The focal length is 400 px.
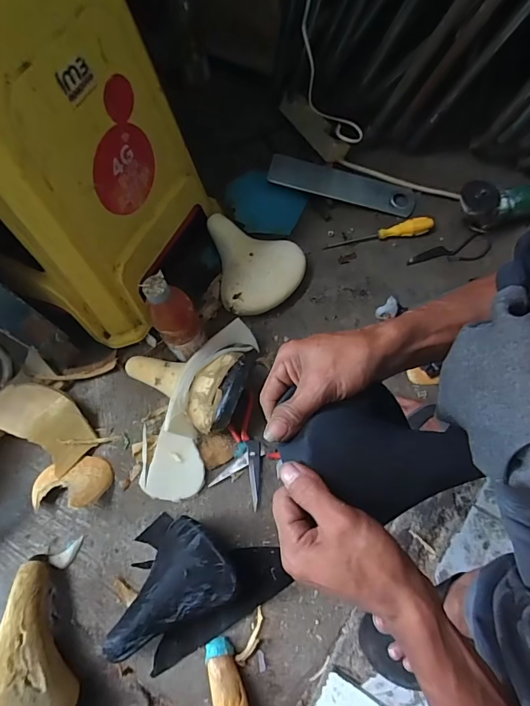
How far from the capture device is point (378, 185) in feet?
2.820

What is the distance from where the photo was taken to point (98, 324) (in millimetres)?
696

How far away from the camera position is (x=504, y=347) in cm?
26.1

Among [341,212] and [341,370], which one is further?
[341,212]

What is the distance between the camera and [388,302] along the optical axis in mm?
713

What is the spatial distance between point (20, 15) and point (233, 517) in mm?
656

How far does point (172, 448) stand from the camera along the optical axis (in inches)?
25.92

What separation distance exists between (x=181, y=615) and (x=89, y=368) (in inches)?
16.73

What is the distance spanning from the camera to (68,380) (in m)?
0.710

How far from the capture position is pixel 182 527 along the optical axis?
1.868ft

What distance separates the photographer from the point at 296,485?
0.305 meters

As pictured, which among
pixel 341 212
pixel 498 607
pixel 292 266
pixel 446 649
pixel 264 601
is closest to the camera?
pixel 446 649

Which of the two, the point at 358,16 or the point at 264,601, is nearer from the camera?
the point at 264,601

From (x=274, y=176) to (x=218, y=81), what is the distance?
30.8 centimetres

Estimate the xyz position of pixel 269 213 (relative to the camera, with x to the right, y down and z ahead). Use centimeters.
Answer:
(0.9, -29.0, 83.5)

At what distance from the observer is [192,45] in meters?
0.900

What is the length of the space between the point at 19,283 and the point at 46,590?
0.457 meters

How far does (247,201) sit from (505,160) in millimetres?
569

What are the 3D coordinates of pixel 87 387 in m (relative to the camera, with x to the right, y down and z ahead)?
(-0.320, 0.063, 0.726)

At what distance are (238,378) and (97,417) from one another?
277 millimetres

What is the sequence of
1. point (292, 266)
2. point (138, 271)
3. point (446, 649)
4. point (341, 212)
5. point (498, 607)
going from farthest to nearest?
point (341, 212) > point (292, 266) > point (138, 271) > point (498, 607) > point (446, 649)

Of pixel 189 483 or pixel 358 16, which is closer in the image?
pixel 189 483

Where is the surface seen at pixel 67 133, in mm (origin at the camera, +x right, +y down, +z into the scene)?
(-226, -253, 463)
